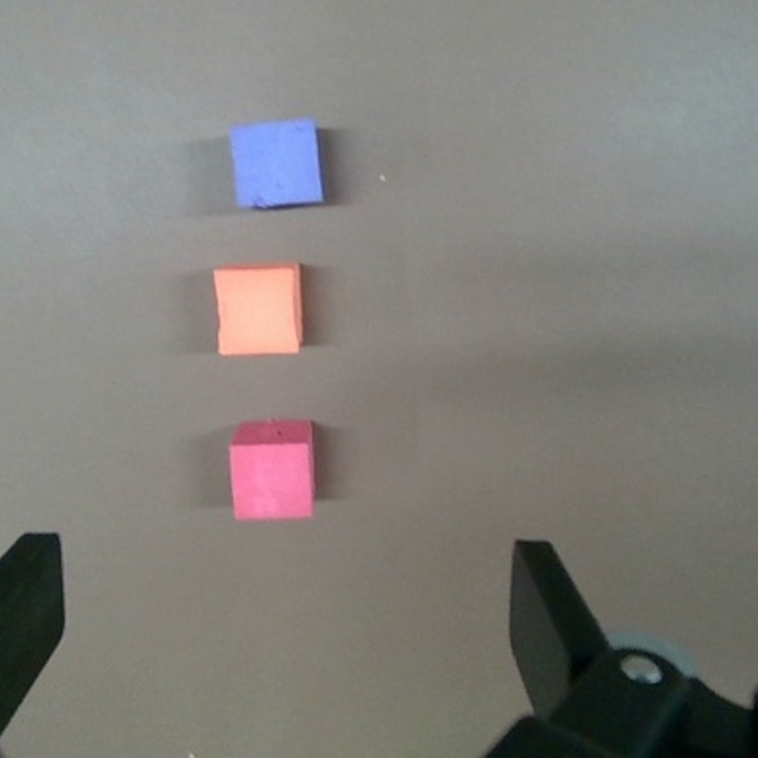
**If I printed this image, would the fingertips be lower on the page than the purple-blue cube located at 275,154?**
Yes.

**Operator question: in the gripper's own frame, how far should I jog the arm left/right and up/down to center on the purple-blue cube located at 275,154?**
Left by 3.4 cm; up by 12.9 cm.

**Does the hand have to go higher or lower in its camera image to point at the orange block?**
Up.

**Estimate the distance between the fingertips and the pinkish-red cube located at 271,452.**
41.2 cm.

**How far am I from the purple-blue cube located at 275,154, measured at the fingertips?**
41.6 cm.

